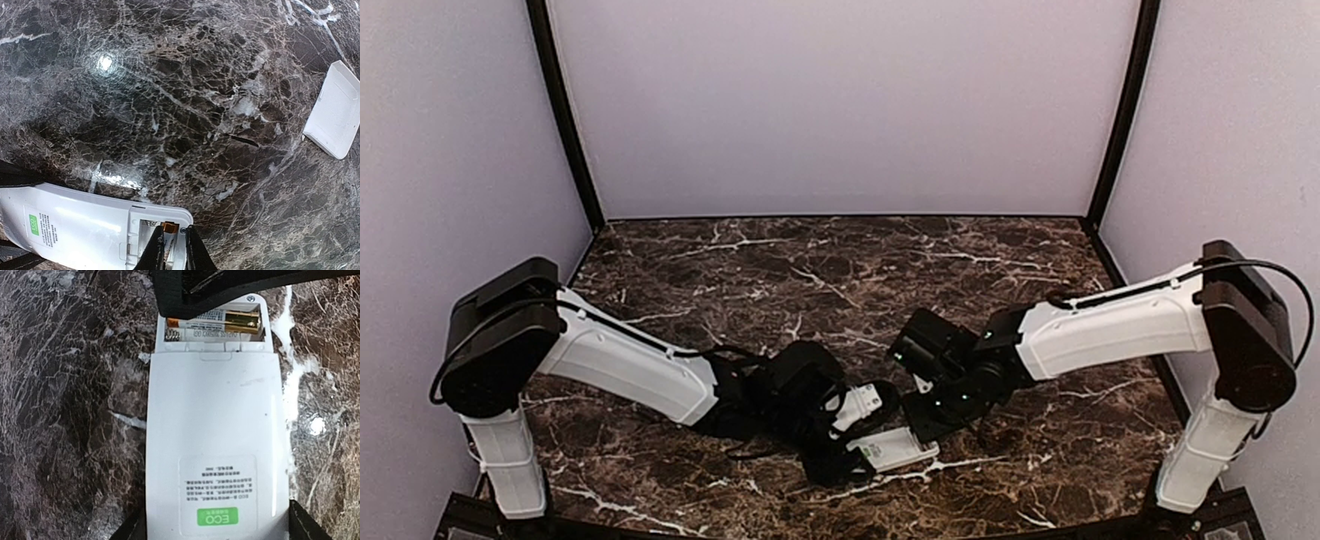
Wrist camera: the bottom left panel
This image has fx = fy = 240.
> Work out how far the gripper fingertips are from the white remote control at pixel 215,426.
3.9 centimeters
